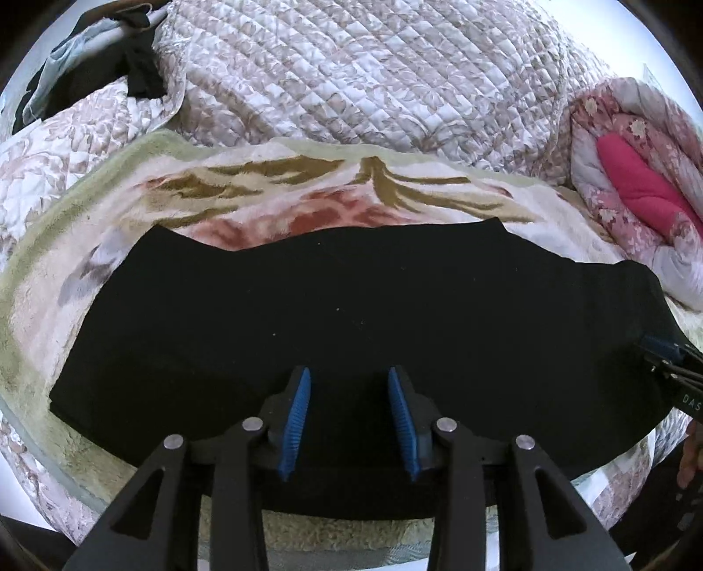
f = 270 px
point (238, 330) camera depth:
5.3 inches
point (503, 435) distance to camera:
4.2 inches
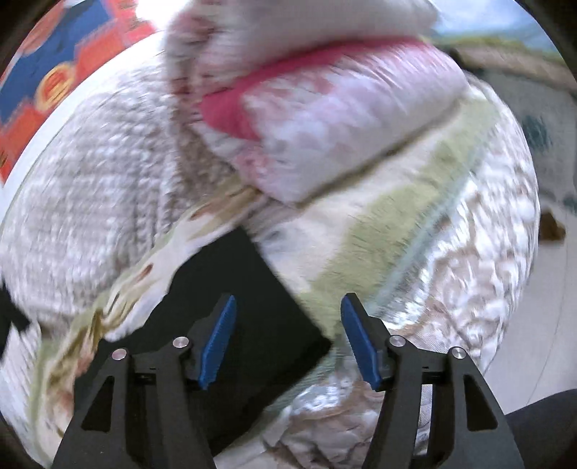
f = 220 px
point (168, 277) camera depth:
12.6 inches
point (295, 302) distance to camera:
5.8 inches
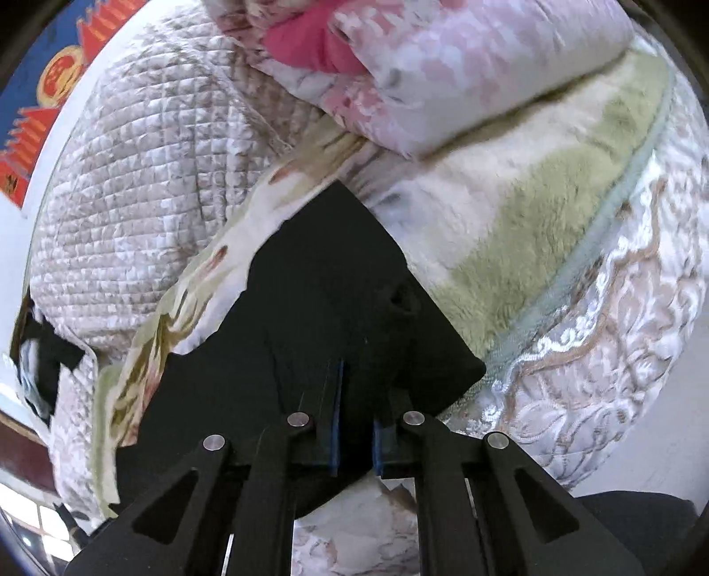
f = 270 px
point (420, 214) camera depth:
7.1 inches
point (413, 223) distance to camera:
7.1 inches
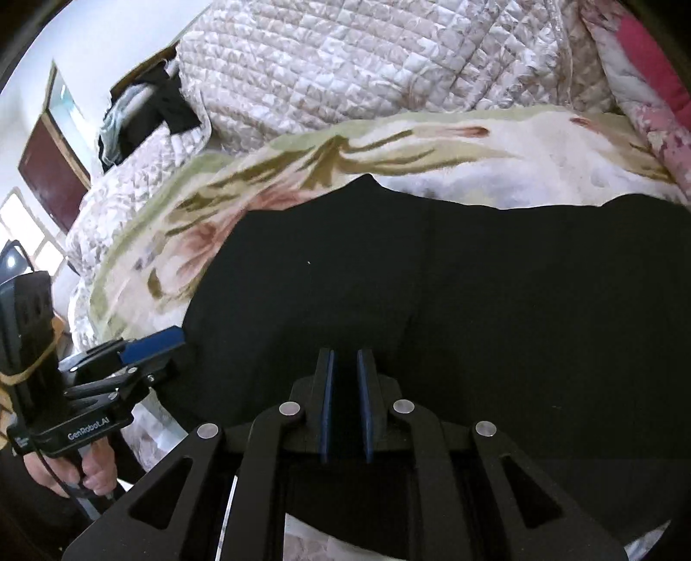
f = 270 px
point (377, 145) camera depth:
11.9 inches
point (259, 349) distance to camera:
5.9 inches
